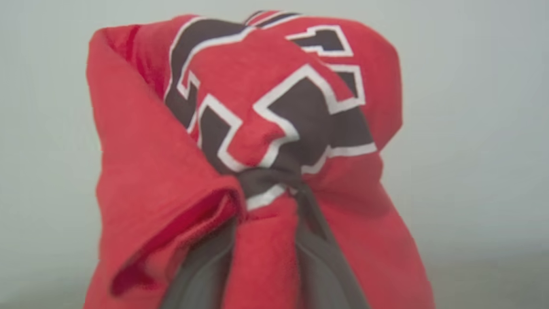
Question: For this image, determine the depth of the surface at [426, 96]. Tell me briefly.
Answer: I'd say 53.4 cm.

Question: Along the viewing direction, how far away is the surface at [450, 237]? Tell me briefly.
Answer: Close to 62.9 cm.

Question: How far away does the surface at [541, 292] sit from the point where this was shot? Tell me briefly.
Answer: Roughly 40.3 cm from the viewpoint.

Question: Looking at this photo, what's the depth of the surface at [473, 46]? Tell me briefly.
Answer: That's 51.5 cm.

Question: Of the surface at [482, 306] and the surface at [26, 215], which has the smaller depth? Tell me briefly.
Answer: The surface at [482, 306], it seems.

